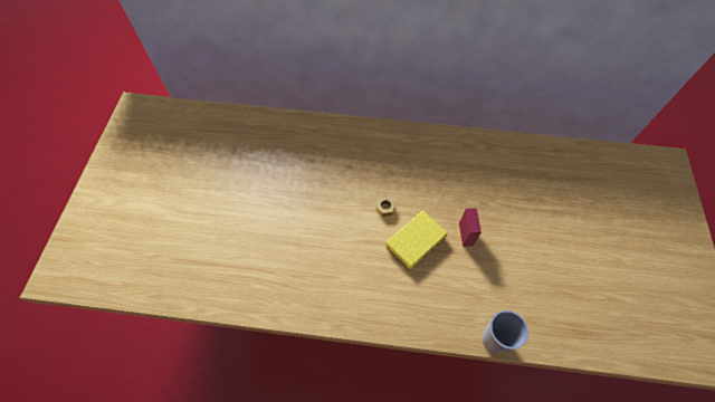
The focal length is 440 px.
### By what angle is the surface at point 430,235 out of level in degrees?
approx. 0°

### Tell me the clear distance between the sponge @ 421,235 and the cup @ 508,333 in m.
approx. 0.183 m

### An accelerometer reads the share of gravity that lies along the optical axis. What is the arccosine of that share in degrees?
approx. 29°

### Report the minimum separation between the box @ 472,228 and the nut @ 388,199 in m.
approx. 0.146 m

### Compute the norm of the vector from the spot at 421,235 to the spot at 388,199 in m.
approx. 0.113 m

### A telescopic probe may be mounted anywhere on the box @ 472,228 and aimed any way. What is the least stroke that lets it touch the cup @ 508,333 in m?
approx. 0.167 m

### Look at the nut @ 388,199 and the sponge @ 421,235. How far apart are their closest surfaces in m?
approx. 0.044 m

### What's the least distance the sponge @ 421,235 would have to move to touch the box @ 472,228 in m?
approx. 0.034 m

